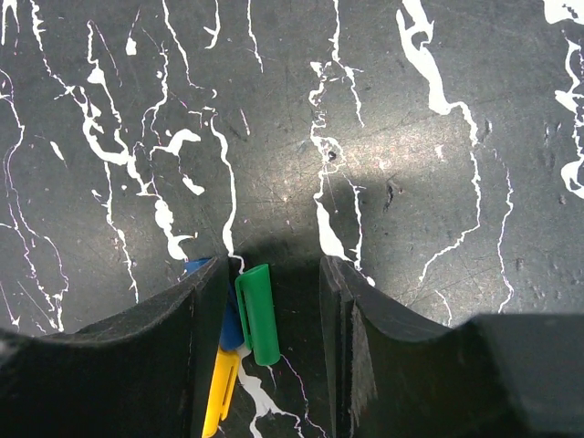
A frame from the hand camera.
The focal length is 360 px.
Identify the one closer to the camera: the surface at [513, 168] or the surface at [5, 199].
The surface at [513, 168]
Identify the one closer to the camera: the surface at [483, 174] or the surface at [181, 349].
The surface at [181, 349]
distance from camera to the surface at [89, 224]? (in cm)
About 16.7 cm
What's the camera's distance to the surface at [379, 185]? (in cm)
About 14.8 cm
Length of the straight line joining the surface at [483, 174] and the surface at [89, 224]? (in cm)
About 17.4 cm
distance camera the surface at [59, 134]
(in cm)
About 16.6 cm
